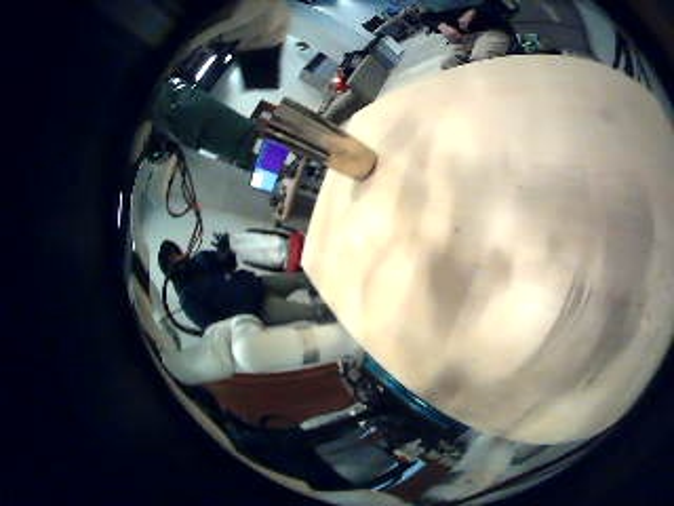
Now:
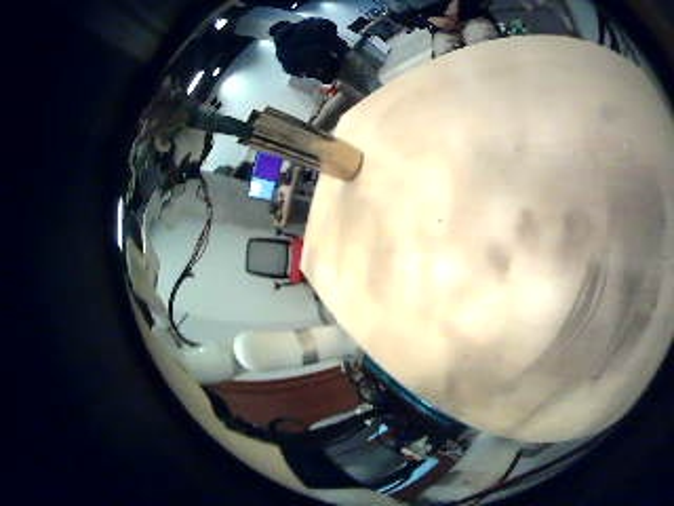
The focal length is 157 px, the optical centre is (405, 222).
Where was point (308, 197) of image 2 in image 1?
[311, 192]
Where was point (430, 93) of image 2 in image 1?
[444, 102]
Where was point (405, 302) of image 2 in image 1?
[409, 302]
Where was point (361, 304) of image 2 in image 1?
[363, 302]
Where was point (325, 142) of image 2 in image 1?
[341, 139]
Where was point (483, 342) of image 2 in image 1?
[482, 343]
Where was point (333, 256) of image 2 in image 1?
[337, 253]
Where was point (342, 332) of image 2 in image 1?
[344, 332]
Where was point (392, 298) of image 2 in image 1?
[396, 298]
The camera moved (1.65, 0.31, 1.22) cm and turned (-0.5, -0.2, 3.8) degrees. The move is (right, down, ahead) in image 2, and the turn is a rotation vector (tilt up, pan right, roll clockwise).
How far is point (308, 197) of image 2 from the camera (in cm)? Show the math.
In image 1: (311, 192)
Lens distortion: too large to triangulate
Depth ≈ 196.5 cm
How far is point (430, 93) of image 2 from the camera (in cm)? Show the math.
In image 1: (444, 102)
Lens distortion: too large to triangulate
Depth ≈ 29.3 cm
